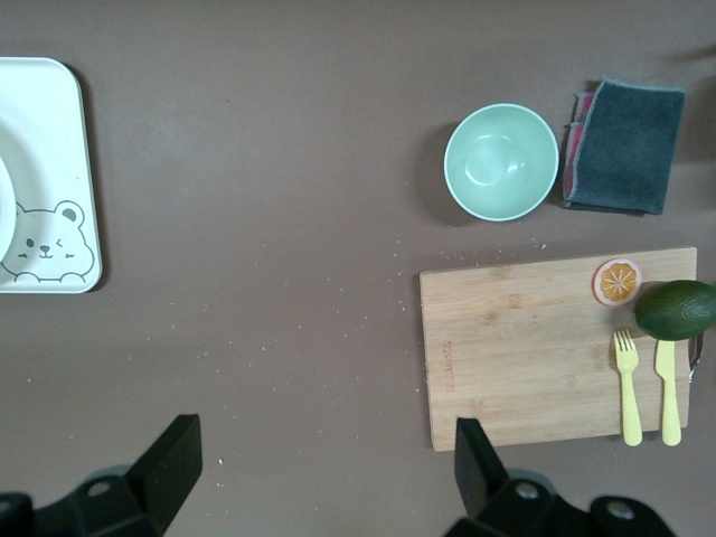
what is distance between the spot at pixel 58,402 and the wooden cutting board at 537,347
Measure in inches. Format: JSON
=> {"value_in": 24.4}
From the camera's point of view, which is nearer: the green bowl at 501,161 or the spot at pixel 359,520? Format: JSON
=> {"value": "green bowl at 501,161"}
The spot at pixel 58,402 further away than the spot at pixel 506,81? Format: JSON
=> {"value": true}
